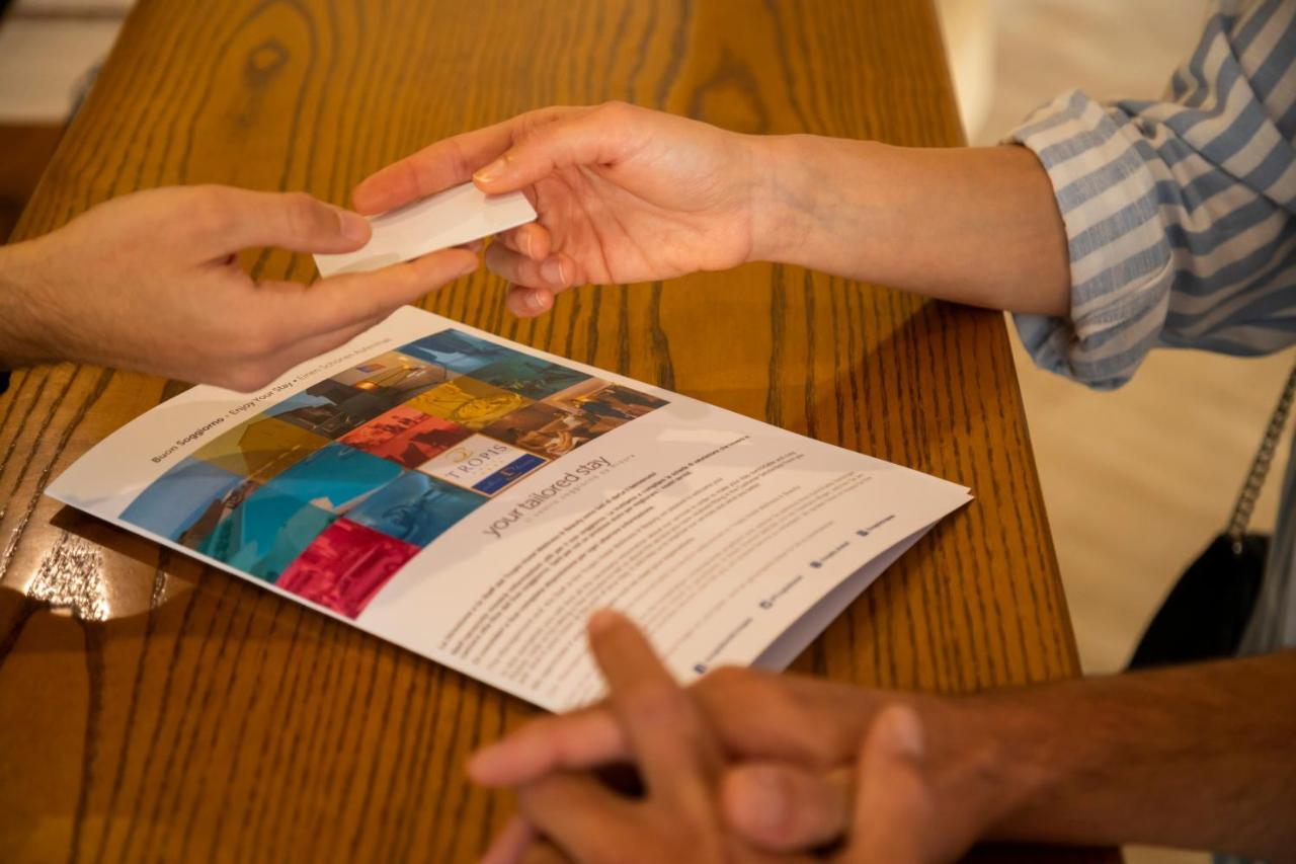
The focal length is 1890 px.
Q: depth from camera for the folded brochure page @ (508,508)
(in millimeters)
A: I'd say 735 millimeters.
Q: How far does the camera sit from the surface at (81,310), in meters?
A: Roughly 0.744 meters from the viewpoint.
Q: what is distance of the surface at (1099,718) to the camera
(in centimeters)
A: 66.5 centimeters from the camera.
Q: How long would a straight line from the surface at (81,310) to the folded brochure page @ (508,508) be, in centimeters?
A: The distance is about 18.6 centimeters.
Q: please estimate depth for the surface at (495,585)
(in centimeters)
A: It's 70.2 centimeters away.
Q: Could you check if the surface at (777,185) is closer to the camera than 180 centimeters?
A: Yes.
